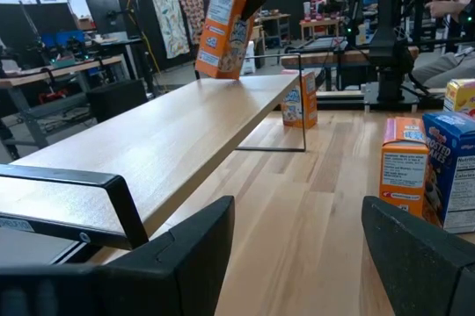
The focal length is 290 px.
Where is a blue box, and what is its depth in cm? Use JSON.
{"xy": [464, 143], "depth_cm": 26.4}
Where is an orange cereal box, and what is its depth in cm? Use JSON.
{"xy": [290, 106], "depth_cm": 64.4}
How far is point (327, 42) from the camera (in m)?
2.014
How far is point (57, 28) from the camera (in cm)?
356.6
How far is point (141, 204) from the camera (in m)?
0.179
